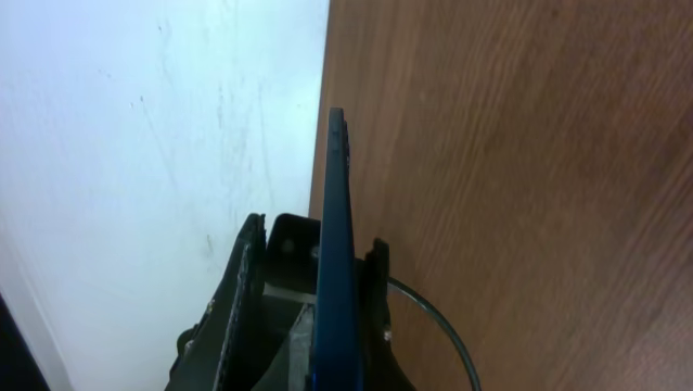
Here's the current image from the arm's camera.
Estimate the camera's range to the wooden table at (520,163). The camera is 30.8cm from the wooden table at (520,163).
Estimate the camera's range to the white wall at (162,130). The camera is 38.0cm from the white wall at (162,130).
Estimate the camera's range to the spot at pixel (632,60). The camera is 23.6cm from the spot at pixel (632,60).
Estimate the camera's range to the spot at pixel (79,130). The camera is 32.8cm from the spot at pixel (79,130).
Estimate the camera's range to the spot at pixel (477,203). The camera is 34.9cm from the spot at pixel (477,203).
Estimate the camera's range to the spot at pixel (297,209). The camera is 58.6cm from the spot at pixel (297,209).
